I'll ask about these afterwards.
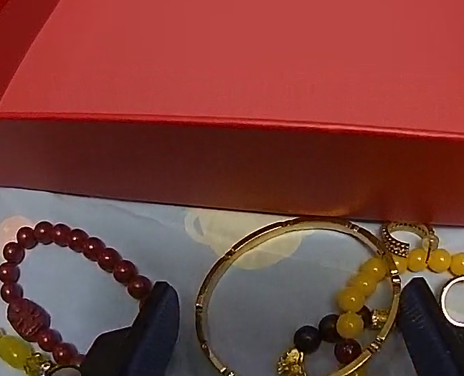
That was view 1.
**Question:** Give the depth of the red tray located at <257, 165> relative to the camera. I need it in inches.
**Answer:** 4.6 inches

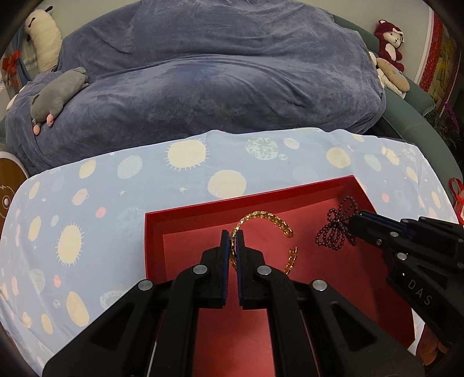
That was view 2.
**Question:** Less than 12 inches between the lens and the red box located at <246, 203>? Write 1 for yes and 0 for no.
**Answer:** 1

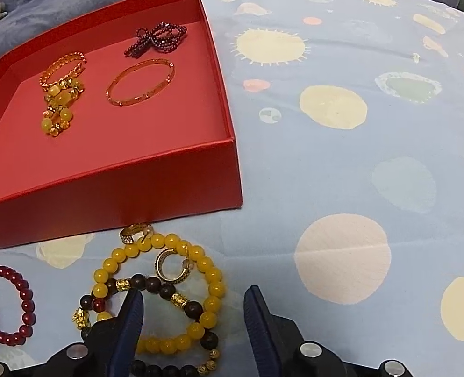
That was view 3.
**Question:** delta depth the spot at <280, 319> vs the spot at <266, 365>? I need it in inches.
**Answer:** 0.8 inches

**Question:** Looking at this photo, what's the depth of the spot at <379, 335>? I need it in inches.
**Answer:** 4.2 inches

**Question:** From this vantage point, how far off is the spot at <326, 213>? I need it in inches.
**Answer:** 5.6 inches

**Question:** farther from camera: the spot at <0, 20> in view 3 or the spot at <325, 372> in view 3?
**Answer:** the spot at <0, 20> in view 3

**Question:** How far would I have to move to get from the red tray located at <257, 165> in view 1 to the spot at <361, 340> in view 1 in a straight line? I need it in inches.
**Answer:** 2.4 inches

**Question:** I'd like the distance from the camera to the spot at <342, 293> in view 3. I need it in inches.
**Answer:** 4.7 inches

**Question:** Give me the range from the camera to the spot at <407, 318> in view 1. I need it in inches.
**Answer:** 4.3 inches

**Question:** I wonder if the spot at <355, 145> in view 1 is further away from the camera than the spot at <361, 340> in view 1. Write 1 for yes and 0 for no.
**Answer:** 0

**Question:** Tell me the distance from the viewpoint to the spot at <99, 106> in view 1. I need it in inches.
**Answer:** 7.0 inches

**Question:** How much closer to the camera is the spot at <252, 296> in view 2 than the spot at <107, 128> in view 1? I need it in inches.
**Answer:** 2.0 inches

